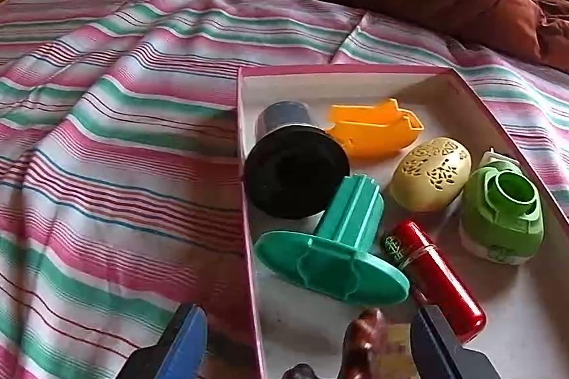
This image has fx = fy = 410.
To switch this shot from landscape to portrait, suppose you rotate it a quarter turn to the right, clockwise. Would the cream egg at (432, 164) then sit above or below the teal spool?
Below.

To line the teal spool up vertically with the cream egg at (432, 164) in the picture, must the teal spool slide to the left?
No.

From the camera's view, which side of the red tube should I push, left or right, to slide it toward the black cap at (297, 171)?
Right.

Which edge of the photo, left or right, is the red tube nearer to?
Right.

